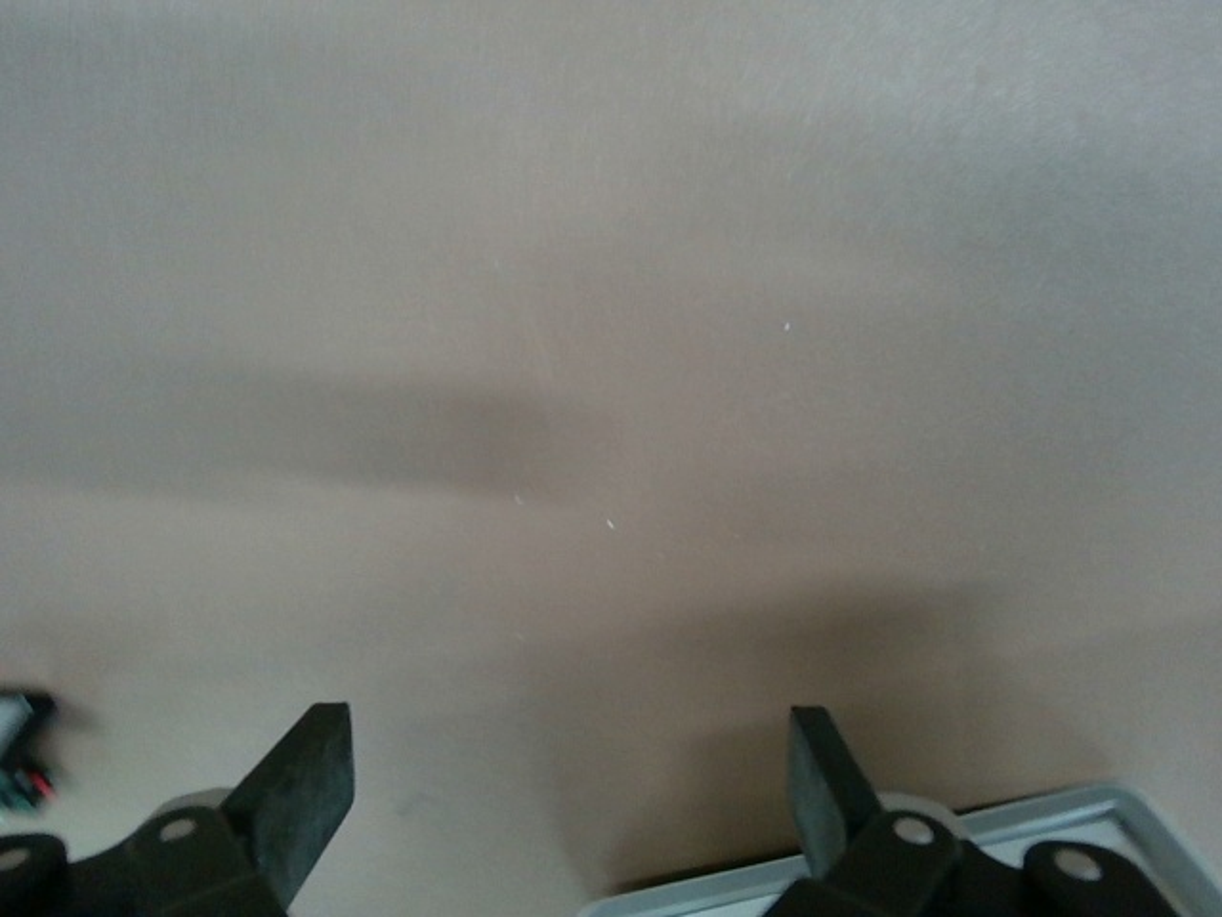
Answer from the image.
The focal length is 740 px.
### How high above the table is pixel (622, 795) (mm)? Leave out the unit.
0

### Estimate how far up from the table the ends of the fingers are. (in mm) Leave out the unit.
120

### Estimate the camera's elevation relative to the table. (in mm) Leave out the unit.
236

